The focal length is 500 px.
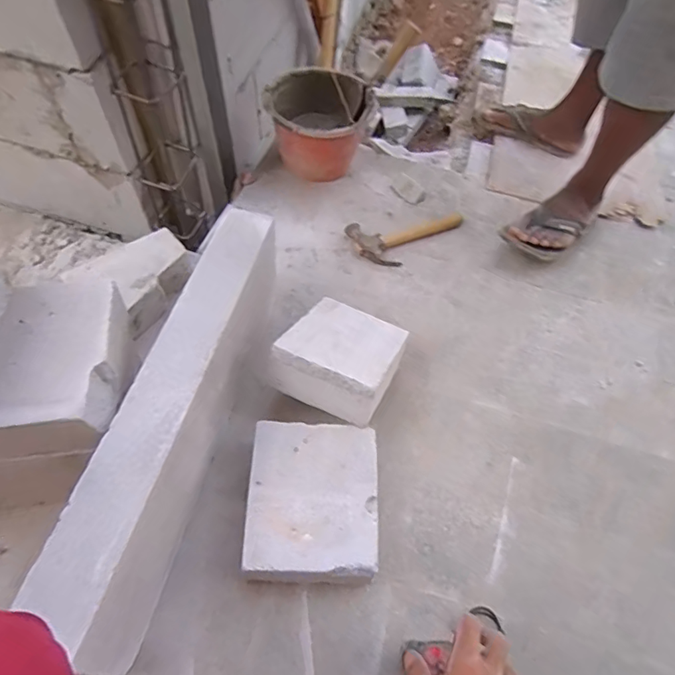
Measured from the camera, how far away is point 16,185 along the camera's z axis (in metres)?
1.11

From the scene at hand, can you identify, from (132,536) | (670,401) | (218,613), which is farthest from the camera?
(670,401)

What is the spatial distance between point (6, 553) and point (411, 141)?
1.53 meters

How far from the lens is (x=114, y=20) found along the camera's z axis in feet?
2.44

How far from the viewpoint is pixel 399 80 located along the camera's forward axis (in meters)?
1.64

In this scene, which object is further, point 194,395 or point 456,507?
point 456,507

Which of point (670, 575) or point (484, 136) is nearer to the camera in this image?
point (670, 575)

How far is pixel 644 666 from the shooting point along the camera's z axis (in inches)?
24.22

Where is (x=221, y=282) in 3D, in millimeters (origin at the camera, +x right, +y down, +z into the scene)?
(-155, -74, 667)

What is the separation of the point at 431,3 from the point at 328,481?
6.847 ft

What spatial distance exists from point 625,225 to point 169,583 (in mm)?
1110

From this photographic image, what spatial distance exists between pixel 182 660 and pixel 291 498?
0.22 metres

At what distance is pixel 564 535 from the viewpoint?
70.8cm

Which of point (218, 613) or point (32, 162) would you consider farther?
point (32, 162)

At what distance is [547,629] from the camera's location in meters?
0.64

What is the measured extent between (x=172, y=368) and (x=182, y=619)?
306 millimetres

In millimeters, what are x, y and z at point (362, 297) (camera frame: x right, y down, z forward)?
(48, -77, 945)

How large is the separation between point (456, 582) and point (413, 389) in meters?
0.29

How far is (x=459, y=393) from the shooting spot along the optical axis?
2.724 ft

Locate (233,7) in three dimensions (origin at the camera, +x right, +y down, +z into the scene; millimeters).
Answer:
(-193, -616, 936)

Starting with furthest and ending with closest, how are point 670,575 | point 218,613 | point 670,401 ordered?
point 670,401 > point 670,575 > point 218,613

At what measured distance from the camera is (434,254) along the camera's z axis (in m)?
0.99

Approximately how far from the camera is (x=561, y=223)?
96.0cm
